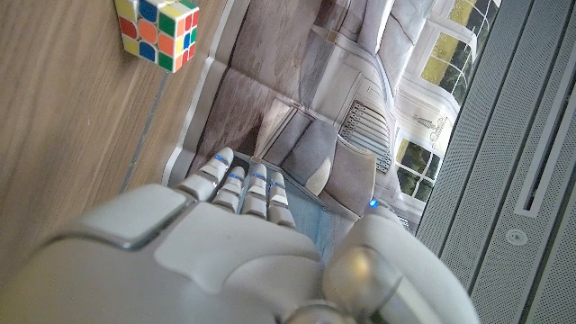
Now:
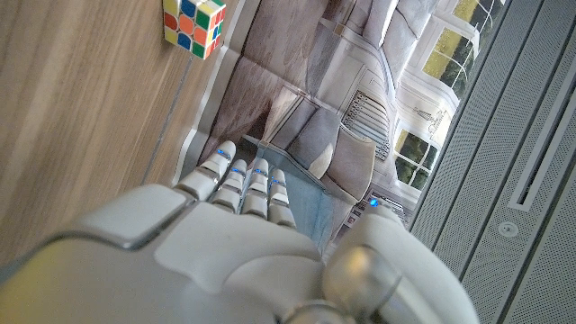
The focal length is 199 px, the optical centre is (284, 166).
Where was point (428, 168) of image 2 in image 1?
[432, 178]
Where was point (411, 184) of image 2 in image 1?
[415, 196]
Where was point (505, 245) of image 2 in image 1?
[514, 254]
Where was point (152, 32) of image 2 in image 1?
[103, 41]
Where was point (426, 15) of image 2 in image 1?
[421, 20]
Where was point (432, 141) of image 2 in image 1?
[434, 150]
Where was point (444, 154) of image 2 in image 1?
[443, 160]
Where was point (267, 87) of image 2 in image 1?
[257, 100]
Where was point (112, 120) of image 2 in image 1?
[50, 152]
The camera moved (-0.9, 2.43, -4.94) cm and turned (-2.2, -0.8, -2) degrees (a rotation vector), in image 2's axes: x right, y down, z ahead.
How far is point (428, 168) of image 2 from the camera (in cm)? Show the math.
Match in image 1: (432, 178)
Lens distortion: small
With the camera's turn undone = (432, 178) rotated by (2.2, 0.8, 2) degrees = (436, 176)
Disparity in x = 436 - 428 = 8 px, too small to triangulate
Depth by eye ~ 77.0 cm
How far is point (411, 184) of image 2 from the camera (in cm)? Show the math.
Match in image 1: (415, 196)
Lens distortion: small
With the camera's turn undone = (415, 196) rotated by (2.2, 0.8, 2) degrees = (417, 193)
Disparity in y = 193 - 184 = 9 px, too small to triangulate
Depth by eye ~ 77.9 cm
